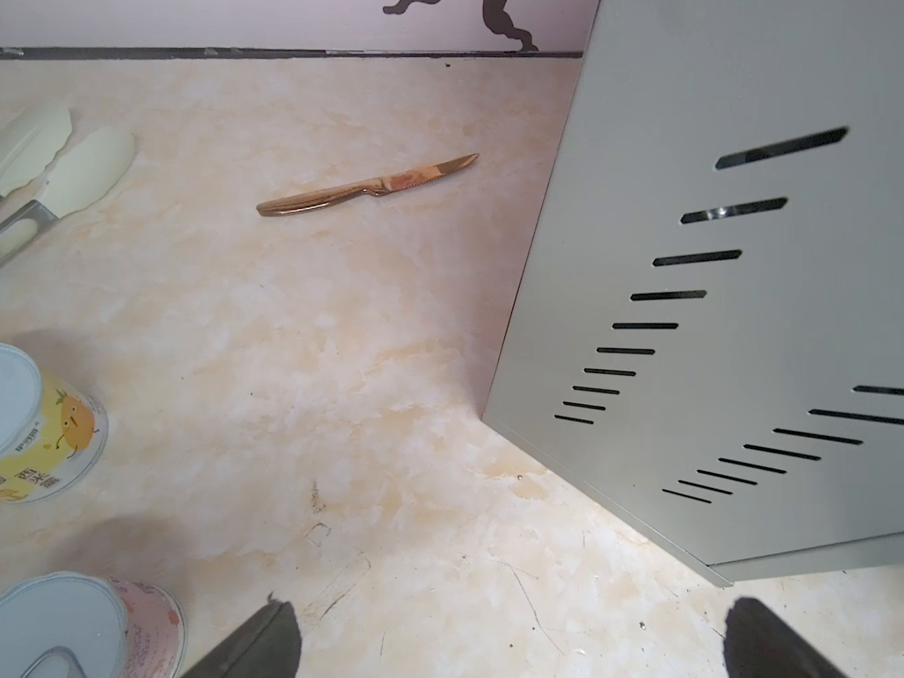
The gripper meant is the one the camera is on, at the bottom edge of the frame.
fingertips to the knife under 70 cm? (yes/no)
yes

